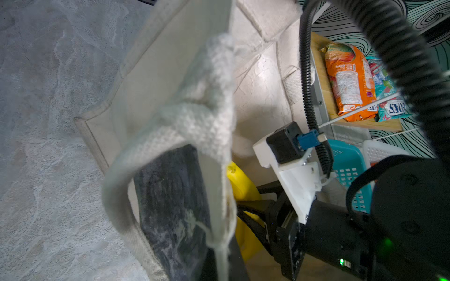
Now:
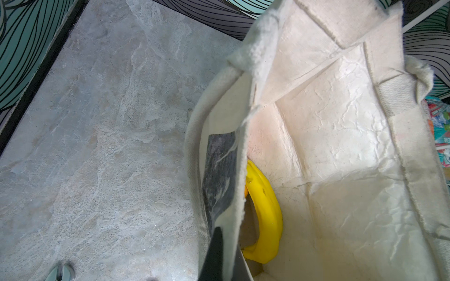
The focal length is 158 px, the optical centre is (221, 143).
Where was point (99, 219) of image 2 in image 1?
[47, 242]
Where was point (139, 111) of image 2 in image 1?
[76, 112]
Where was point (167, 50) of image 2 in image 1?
[101, 37]
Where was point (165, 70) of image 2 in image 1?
[102, 60]
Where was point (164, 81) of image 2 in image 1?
[103, 74]
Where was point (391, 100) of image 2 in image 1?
moved
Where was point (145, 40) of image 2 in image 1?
[69, 27]
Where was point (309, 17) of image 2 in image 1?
moved
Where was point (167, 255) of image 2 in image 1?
[137, 260]
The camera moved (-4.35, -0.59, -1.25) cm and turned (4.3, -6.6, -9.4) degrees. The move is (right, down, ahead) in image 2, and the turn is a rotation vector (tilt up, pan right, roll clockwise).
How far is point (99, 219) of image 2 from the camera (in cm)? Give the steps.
Match in image 1: (47, 242)
Lens distortion: small, but non-square pixels can throw off triangulation
Estimated depth ≈ 25.1 cm
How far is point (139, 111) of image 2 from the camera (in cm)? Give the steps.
Match in image 1: (76, 112)
Lens distortion: small
Without the rotation = (76, 112) rotated by (-4.3, 6.6, 9.4) degrees = (113, 107)
Parallax in x = 113 - 139 = -26 px
Pixels from centre = 113 - 221 = -108 px
Depth = (focal length × move right - pixels from centre × move ahead) / parallax = (158 × (-4.35) - (-108) × (-1.25)) / (-26) = (-687.3 - 135) / (-26) = -822.3 / (-26) = 31.6 cm
